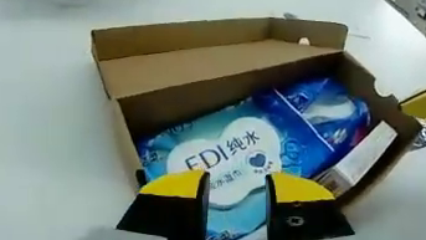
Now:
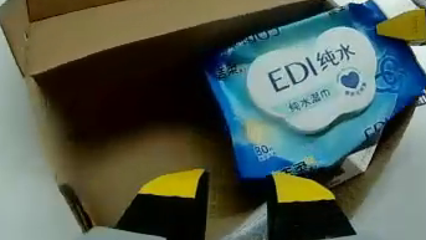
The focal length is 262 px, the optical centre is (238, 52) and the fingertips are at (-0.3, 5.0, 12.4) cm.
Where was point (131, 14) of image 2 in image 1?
[182, 61]
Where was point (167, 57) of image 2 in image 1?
[215, 96]
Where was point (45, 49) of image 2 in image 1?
[118, 81]
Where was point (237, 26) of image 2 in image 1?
[269, 75]
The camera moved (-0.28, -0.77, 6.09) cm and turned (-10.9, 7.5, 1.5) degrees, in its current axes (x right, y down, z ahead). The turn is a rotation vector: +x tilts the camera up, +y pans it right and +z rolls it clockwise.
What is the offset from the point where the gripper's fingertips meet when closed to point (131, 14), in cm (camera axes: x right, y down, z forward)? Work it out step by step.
Same point in image 1: (182, 61)
Lens distortion: too large to triangulate
Estimated depth ≈ 21.9 cm
Right of the camera ≈ -9.6 cm
Down from the camera ≈ -3.4 cm
From the fingertips = (right, down, depth) - fingertips = (-9.6, -3.4, 21.9) - (-0.3, 5.0, 12.4) = (-9.3, -8.4, 9.5) cm
Between the fingers? no
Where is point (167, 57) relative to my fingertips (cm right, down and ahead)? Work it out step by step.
Same point in image 1: (215, 96)
Lens distortion: too large to triangulate
Estimated depth ≈ 17.9 cm
Right of the camera ≈ -5.0 cm
Down from the camera ≈ 0.4 cm
From the fingertips = (right, down, depth) - fingertips = (-5.0, 0.4, 17.9) - (-0.3, 5.0, 12.4) = (-4.7, -4.6, 5.5) cm
Between the fingers? no
